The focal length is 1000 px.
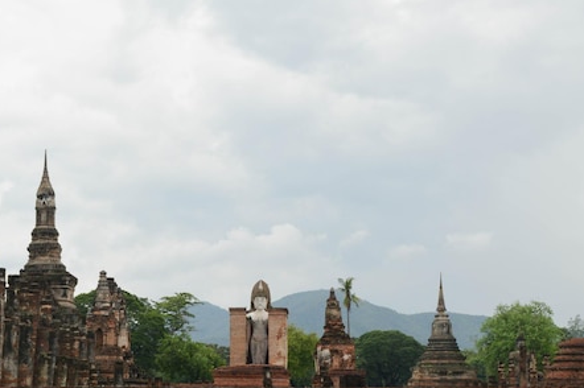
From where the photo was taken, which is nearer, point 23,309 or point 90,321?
point 23,309

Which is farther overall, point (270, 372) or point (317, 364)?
point (317, 364)

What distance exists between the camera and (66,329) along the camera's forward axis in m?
42.5

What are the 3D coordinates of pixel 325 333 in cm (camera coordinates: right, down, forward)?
(169, 698, 5038)

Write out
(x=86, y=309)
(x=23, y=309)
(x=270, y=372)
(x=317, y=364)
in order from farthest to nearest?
(x=86, y=309) → (x=317, y=364) → (x=23, y=309) → (x=270, y=372)

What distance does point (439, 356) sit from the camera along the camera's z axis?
58876mm

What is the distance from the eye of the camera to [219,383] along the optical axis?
83.2 ft

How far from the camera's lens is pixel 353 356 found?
50411 mm

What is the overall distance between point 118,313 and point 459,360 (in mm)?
20101

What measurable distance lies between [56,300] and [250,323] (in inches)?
1087

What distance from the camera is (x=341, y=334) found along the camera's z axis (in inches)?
1977

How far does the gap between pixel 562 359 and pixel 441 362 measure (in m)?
25.0

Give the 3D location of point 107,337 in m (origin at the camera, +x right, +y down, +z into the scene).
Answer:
(-9.60, 7.47, 52.22)

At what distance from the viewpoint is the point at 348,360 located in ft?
164

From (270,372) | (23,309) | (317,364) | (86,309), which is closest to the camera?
(270,372)

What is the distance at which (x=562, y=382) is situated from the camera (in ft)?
107

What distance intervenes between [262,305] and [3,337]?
10.8 metres

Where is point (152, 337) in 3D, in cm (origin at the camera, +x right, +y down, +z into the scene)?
(-1100, 1131, 7917)

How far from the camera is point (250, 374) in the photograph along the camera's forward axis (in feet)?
83.4

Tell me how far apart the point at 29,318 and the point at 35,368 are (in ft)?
5.88

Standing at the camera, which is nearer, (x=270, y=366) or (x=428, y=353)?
(x=270, y=366)

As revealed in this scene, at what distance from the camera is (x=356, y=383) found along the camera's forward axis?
38740 millimetres

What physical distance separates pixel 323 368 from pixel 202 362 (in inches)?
1056
